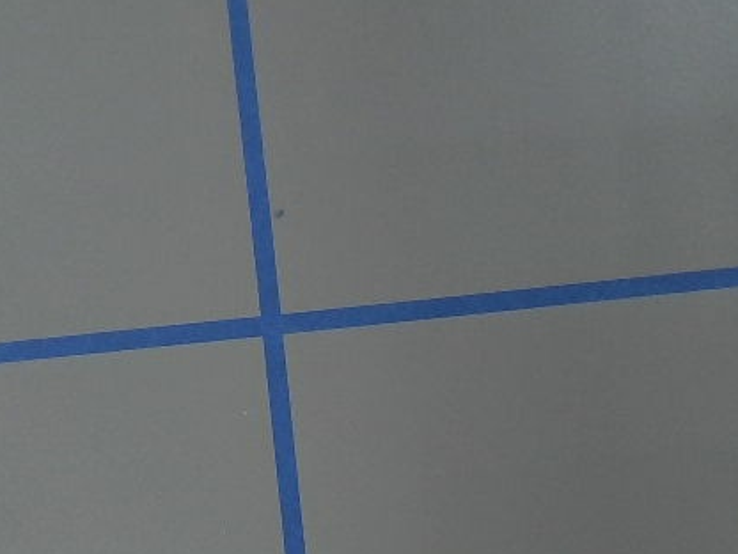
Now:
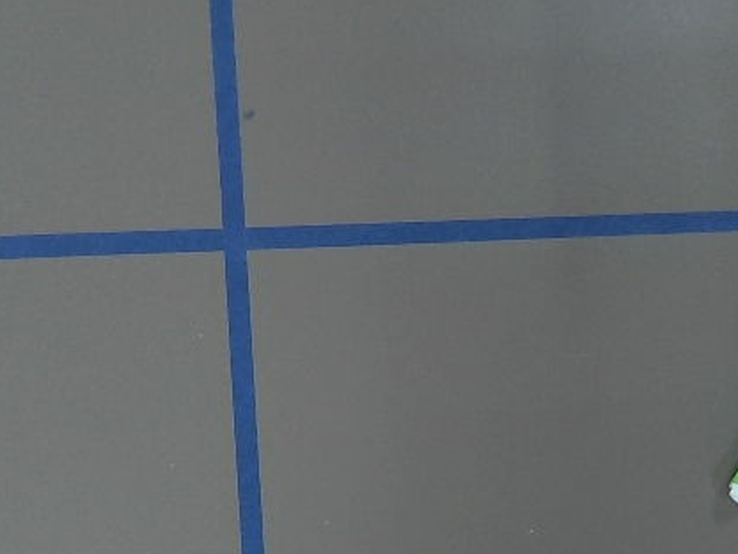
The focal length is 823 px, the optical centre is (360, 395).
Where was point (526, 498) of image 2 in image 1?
[555, 550]
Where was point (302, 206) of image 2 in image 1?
[331, 292]
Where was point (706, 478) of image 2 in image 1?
[735, 524]
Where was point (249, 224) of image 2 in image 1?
[284, 311]
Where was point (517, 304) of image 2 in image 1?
[536, 368]
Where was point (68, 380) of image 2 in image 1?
[130, 460]
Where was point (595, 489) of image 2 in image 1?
[623, 539]
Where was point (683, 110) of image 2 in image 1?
[687, 176]
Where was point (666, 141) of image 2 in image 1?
[671, 205]
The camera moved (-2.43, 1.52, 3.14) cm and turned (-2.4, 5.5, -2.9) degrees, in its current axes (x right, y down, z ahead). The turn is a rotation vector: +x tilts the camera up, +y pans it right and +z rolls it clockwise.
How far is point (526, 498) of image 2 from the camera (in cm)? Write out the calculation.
Same point in image 1: (555, 550)
Lens distortion: small
With the camera's turn undone = (555, 550) rotated by (2.4, -5.5, 2.9) degrees = (465, 520)
Parallax in x = 465 - 526 = -61 px
Pixels from centre = 465 - 360 = 105 px
Depth = (focal length × move right - pixels from centre × move ahead) / parallax = (823 × (-2.43) - 105 × 3.14) / (-61) = (-1999.89 - 329.7) / (-61) = -2329.59 / (-61) = 38.2 cm
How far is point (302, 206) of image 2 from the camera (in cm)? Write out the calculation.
Same point in image 1: (331, 292)
Lens distortion: small
With the camera's turn undone = (331, 292) rotated by (2.4, -5.5, 2.9) degrees = (257, 252)
Parallax in y = 252 - 206 = 46 px
Pixels from centre = 252 - 395 = -143 px
Depth = (focal length × move down - pixels from centre × move ahead) / parallax = (823 × 1.52 - (-143) × 3.14) / 46 = (1250.96 - (-449.02)) / 46 = 1699.98 / 46 = 37.0 cm
